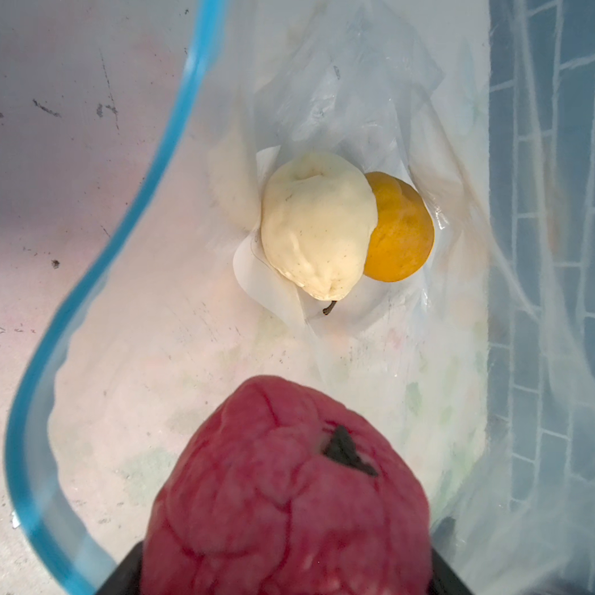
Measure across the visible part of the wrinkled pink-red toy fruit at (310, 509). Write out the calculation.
True size: about 5.6 cm
Edges: (152, 509), (428, 509)
Size in pixels = 428 - 152 = 276 px
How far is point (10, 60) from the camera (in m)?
0.151
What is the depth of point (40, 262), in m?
0.166
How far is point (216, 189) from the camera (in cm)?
21.9
